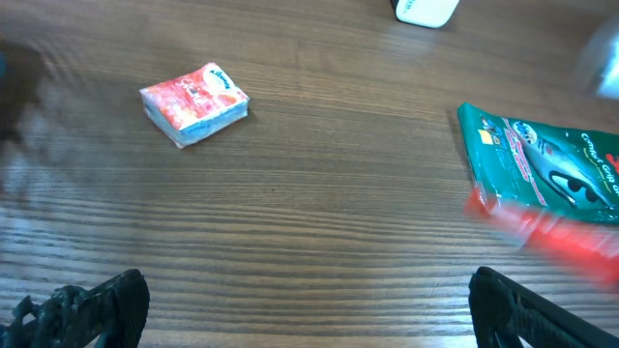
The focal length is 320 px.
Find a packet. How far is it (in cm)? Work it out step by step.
Location: (194, 102)
Opposite edges: (154, 121), (238, 87)
Size in the image = √((238 - 154)² + (121 - 87)²) = 91 px
Real size ≈ 7.4 cm
Distance = focal length · real size / size in the image = 320 · 7.4 / 91 = 26.0 cm
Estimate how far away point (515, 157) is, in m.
0.343
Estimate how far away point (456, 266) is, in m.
0.269
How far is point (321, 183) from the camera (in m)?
0.278
